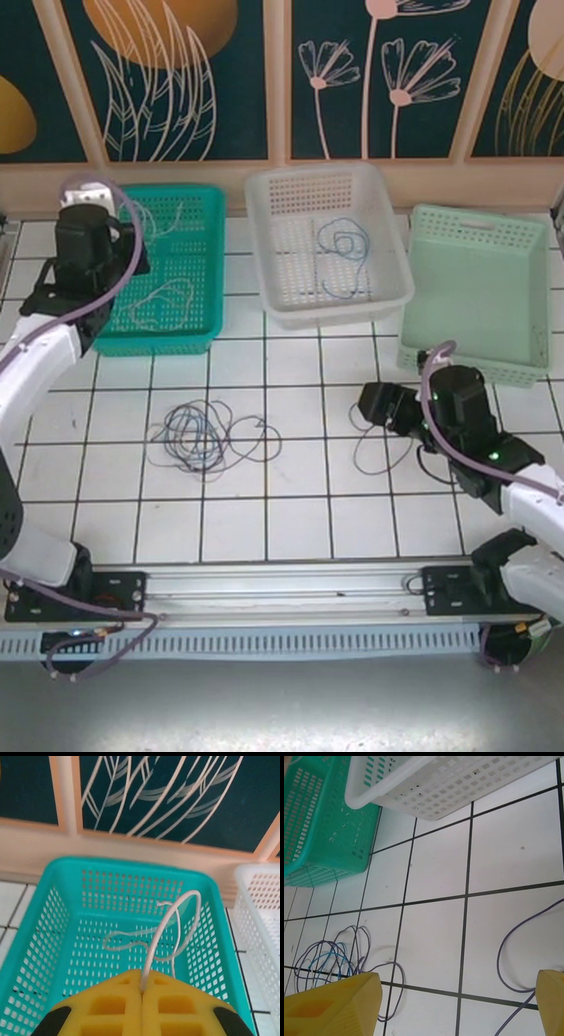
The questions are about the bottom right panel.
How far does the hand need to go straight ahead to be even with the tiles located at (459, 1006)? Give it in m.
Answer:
0.080
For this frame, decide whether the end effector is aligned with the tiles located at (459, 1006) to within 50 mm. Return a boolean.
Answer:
False
